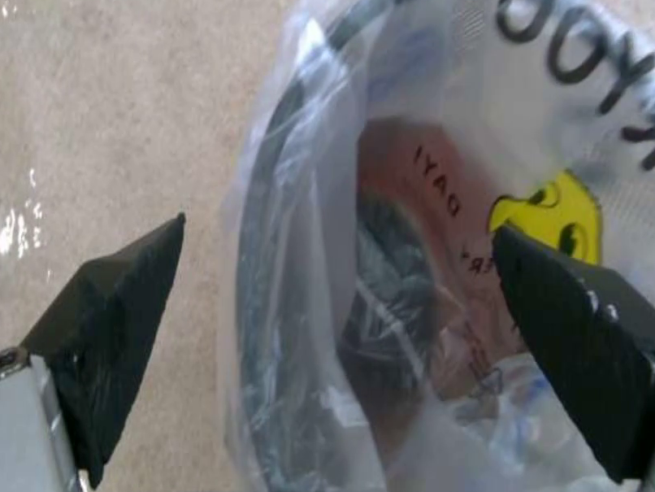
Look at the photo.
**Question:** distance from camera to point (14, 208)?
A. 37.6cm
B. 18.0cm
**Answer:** A.

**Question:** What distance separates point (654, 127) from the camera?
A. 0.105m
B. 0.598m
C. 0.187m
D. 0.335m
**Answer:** C.

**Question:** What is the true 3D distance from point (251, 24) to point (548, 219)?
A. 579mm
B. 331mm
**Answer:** B.

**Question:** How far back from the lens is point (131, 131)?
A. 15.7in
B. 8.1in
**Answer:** A.

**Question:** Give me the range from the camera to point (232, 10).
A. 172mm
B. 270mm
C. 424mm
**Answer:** C.

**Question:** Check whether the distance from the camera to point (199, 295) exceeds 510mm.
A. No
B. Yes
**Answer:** A.

